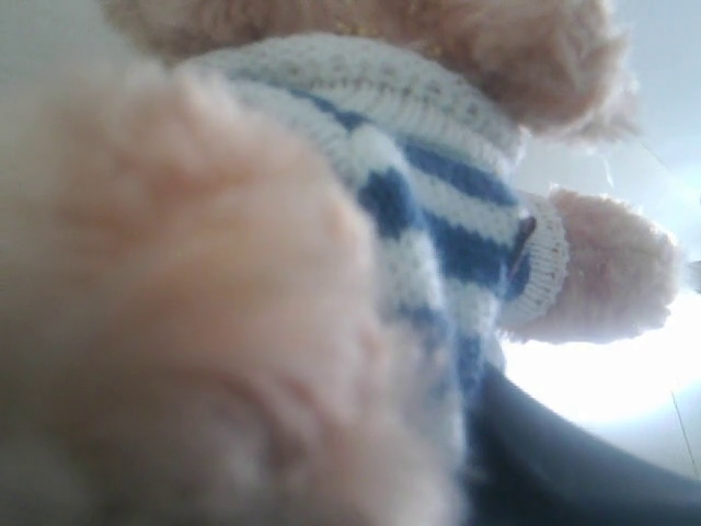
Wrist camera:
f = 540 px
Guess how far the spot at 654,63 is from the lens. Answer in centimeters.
114.1 centimeters
